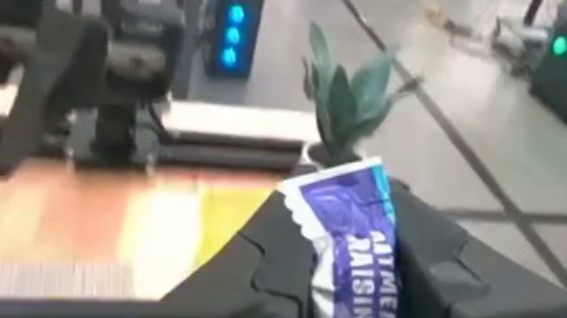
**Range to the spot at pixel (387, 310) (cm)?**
7.7 centimeters.

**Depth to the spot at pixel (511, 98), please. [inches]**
136.8 inches.

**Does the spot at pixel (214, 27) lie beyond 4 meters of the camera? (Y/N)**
N.

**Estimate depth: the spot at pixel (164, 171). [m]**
0.769 meters.

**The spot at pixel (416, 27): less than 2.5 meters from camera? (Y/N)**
N.

